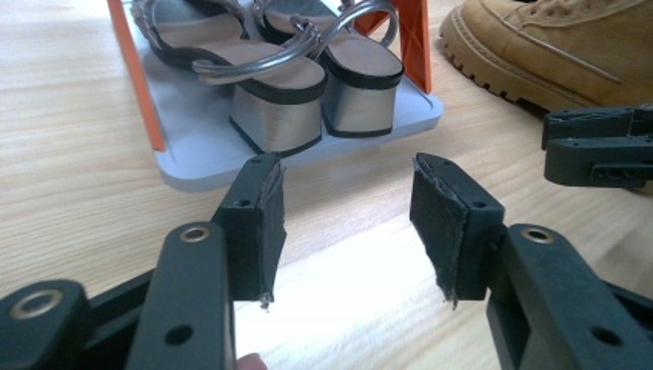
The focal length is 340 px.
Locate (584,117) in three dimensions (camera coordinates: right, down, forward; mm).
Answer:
(144, -37, 185)

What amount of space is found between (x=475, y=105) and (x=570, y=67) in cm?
8.2

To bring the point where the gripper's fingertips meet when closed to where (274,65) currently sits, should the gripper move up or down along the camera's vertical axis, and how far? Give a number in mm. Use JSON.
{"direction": "up", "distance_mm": 55}

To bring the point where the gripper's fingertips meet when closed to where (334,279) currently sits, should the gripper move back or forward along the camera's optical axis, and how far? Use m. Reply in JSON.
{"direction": "forward", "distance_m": 0.081}

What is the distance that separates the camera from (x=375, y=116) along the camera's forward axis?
0.24m

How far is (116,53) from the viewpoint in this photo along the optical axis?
11.31 inches

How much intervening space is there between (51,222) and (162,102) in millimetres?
107

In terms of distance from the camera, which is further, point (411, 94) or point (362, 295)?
point (411, 94)

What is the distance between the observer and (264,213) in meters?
0.08

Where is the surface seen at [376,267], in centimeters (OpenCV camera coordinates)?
(3.0, 4.9, 19.8)

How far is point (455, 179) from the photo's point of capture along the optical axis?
9.4 centimetres

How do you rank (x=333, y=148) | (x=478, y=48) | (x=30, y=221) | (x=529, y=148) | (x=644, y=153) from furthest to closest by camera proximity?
(x=478, y=48) > (x=529, y=148) > (x=333, y=148) > (x=30, y=221) > (x=644, y=153)

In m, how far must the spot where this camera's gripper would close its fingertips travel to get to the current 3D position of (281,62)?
0.09

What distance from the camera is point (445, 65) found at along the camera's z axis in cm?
38.2

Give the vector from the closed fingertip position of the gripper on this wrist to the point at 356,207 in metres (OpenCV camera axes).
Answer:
(0.016, 0.020, 0.117)

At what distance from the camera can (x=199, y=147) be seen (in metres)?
0.22

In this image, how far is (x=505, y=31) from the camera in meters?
0.33

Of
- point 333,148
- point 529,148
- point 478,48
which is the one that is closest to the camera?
point 333,148

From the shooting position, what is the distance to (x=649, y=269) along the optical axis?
0.24 metres

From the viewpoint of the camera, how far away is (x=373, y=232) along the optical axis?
214 mm

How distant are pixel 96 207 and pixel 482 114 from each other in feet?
1.08

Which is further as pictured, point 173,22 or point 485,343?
point 173,22

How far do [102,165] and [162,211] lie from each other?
5.5 centimetres

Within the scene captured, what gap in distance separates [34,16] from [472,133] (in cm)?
41.0

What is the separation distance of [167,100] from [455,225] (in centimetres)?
23.3

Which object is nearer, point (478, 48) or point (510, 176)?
point (510, 176)

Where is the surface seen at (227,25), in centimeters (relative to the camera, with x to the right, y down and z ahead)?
(-9.2, -14.8, 30.9)
